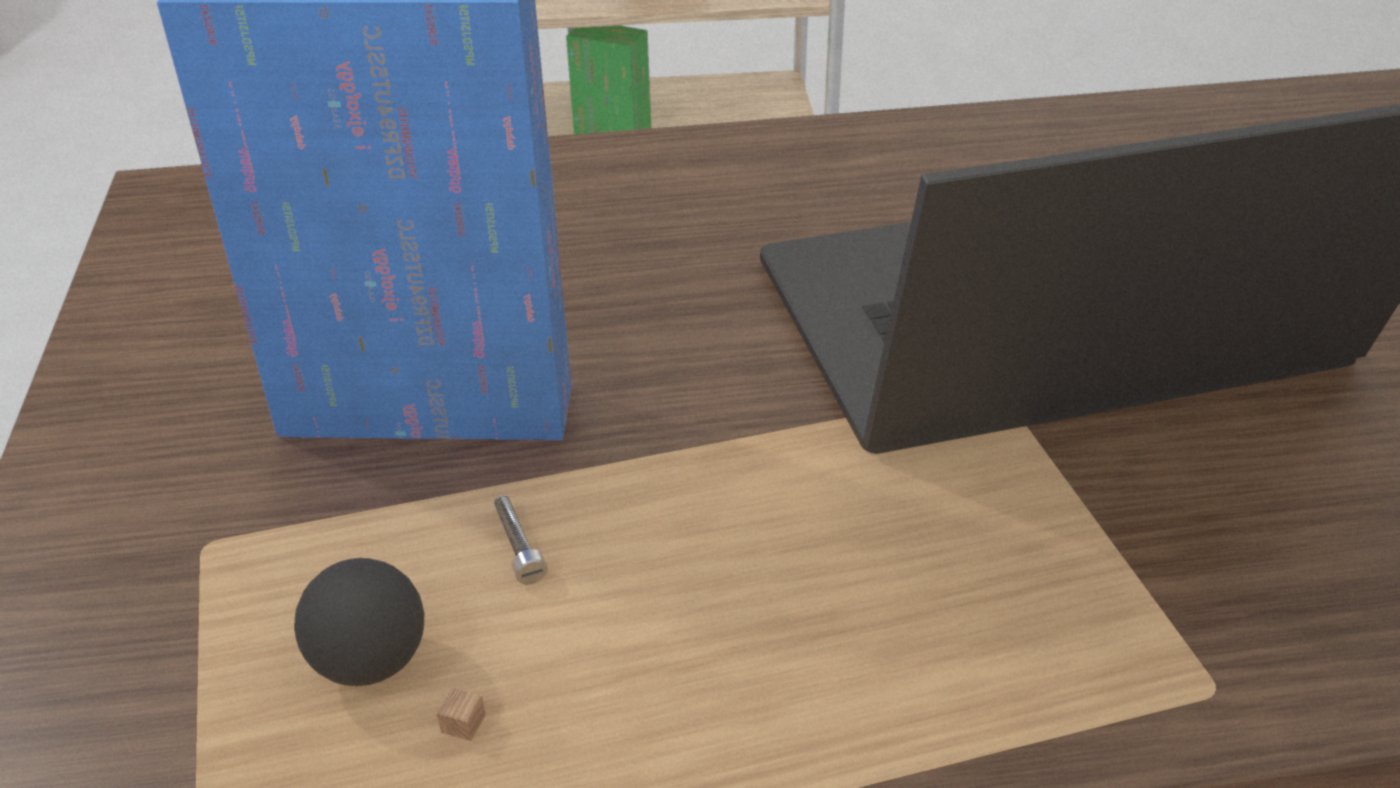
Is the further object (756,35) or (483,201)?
(756,35)

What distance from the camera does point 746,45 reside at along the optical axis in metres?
2.782

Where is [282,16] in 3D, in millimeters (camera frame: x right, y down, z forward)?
(-216, -196, 694)

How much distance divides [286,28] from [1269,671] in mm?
620

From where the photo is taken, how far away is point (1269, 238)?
783 millimetres

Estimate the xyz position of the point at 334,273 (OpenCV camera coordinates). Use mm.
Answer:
(-217, -71, 793)

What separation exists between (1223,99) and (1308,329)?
44.1cm

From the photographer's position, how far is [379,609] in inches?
26.70

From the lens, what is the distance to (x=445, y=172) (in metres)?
0.748

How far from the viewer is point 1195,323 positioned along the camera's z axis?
0.831 m

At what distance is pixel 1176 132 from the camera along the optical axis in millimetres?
1186

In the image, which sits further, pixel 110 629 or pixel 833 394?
pixel 833 394

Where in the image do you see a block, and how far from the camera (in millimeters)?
[461, 714], 677 millimeters

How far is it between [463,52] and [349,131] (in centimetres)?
8.3

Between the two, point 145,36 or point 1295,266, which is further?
point 145,36

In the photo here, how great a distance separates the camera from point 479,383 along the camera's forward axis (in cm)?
84.2

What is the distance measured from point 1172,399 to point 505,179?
46.5 cm

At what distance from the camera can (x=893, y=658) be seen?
0.724 metres

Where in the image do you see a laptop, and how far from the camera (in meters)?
(1105, 279), 0.773 meters
